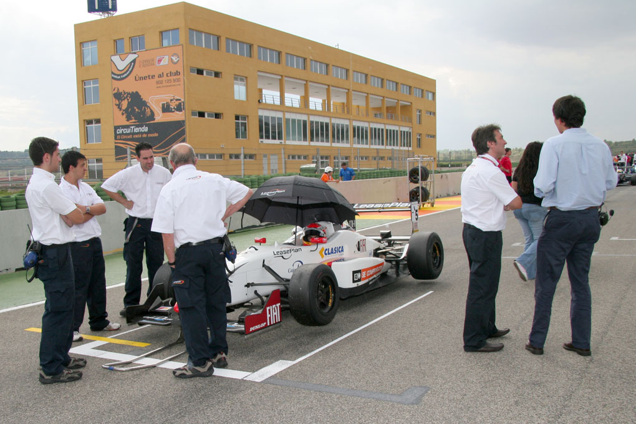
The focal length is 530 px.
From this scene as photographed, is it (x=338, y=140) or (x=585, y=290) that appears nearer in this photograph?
(x=585, y=290)

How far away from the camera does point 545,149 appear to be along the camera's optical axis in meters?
4.52

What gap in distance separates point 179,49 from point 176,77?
209 cm

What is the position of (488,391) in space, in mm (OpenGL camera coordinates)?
(1260, -1324, -3918)

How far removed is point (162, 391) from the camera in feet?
13.6

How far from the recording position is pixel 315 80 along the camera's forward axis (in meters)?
55.2

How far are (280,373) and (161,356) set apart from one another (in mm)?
1269

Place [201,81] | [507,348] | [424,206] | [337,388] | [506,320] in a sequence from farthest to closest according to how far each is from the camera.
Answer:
[201,81] > [424,206] > [506,320] > [507,348] > [337,388]

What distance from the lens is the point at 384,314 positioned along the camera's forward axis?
20.1 ft

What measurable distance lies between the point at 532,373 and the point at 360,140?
58.9 meters

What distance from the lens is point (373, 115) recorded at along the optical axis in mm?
69250

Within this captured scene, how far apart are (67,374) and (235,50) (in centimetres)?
4486

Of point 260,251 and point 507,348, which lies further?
point 260,251

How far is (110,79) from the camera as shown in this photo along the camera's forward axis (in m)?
46.5

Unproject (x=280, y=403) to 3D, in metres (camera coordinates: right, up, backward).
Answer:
(-0.27, -1.38, -3.84)

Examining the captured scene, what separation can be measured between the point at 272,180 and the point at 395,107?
68.6 m

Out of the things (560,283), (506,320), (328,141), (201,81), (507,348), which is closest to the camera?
(507,348)

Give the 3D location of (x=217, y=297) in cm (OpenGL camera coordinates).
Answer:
(-86, -73, -457)

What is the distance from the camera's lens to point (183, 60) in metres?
41.4

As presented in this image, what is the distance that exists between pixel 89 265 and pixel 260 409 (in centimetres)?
291

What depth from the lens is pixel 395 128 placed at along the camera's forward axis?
69250 mm

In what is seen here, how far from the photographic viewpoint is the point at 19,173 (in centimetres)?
1520

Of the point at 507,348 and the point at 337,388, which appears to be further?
the point at 507,348
